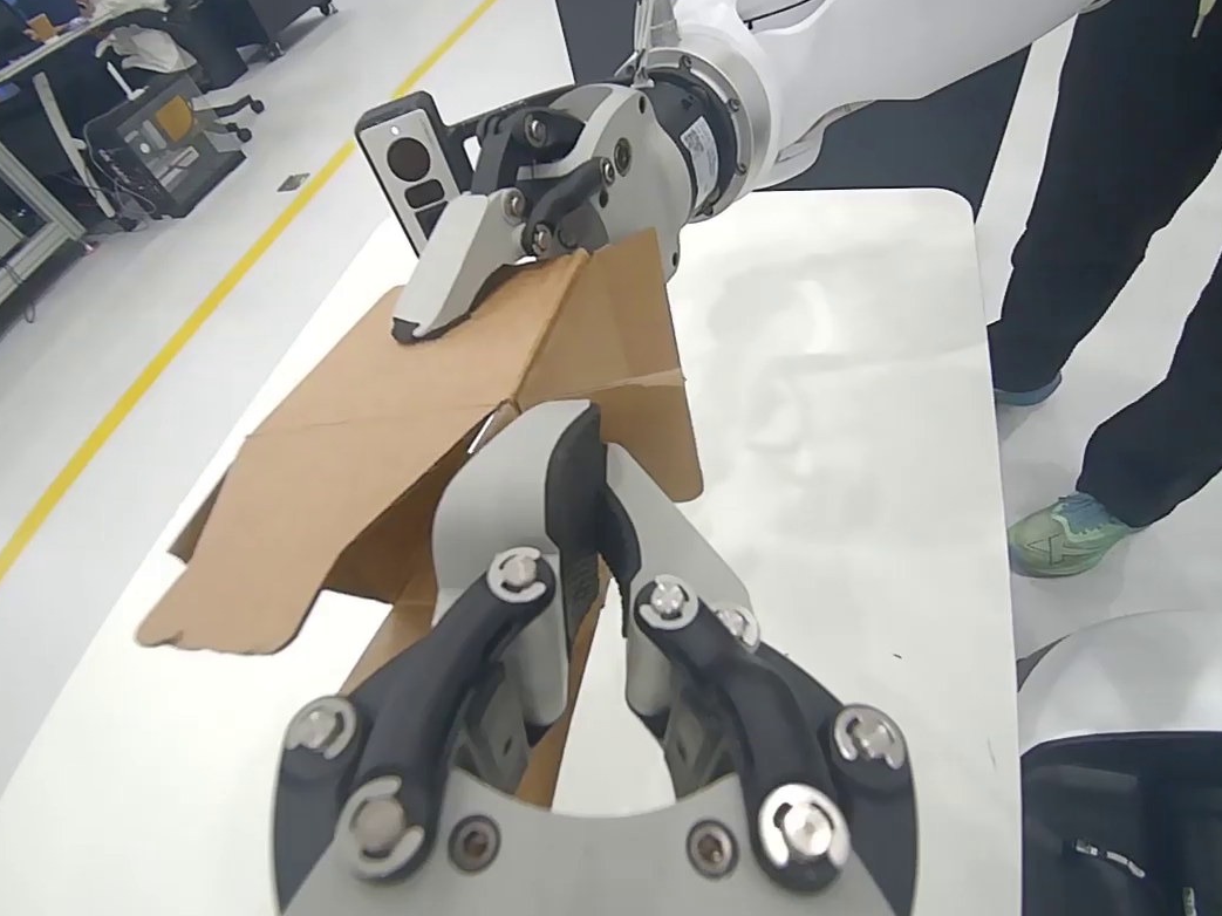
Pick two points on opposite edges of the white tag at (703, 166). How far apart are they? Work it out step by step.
True span ≈ 2.7 cm
Edges: (694, 122), (709, 194)
Span in pixels = √((709 - 694)² + (194 - 122)²) = 74 px
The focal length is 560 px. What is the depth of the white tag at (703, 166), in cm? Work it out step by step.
Depth = focal length · true span / span in pixels = 560 · 2.7 / 74 = 20.4 cm
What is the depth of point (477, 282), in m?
0.16
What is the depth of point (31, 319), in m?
2.16
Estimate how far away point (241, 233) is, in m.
2.11
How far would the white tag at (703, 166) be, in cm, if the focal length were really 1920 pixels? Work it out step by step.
Depth = focal length · true span / span in pixels = 1920 · 2.7 / 74 = 70.1 cm
